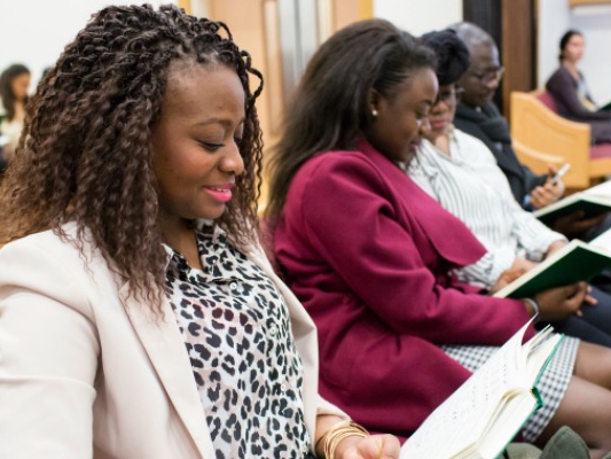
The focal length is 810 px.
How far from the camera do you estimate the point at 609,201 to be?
237 centimetres

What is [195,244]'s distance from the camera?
1.23 m

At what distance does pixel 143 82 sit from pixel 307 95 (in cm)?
93

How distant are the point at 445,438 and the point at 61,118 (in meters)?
0.65

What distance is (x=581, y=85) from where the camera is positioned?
7294 millimetres

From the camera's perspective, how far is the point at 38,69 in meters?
7.28

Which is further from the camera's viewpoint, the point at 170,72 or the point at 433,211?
the point at 433,211

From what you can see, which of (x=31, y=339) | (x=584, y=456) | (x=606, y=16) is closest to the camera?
(x=31, y=339)

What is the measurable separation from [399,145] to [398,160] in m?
0.06

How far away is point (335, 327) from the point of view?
5.75 feet

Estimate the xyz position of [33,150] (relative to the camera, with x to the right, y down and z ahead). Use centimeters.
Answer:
(-36, -10, 107)

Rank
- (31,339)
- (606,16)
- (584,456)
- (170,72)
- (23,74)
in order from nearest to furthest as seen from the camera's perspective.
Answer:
(31,339), (170,72), (584,456), (23,74), (606,16)

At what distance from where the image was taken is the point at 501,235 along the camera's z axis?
2.33 metres

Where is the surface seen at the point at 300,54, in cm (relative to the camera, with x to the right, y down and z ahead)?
(-3, -98, 453)

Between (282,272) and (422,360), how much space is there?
1.25 feet

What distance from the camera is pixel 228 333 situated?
111 centimetres

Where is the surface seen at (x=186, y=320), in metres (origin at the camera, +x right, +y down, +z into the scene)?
(-0.16, 0.12, 1.08)

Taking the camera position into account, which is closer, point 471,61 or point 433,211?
point 433,211

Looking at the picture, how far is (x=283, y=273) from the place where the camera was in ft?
6.08

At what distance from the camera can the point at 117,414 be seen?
976mm

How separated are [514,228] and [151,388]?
1.70 metres

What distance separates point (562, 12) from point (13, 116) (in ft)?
17.2
